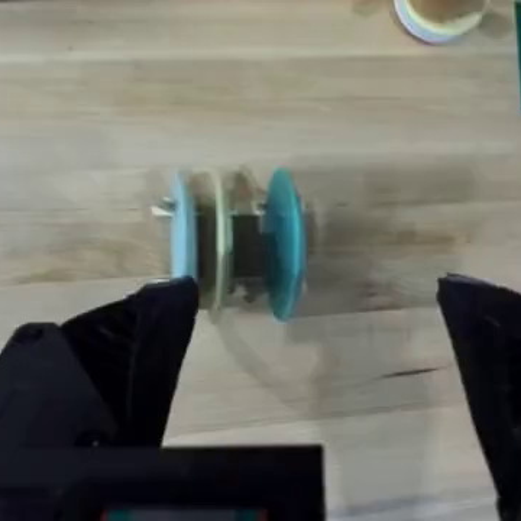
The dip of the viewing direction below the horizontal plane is 88 deg.
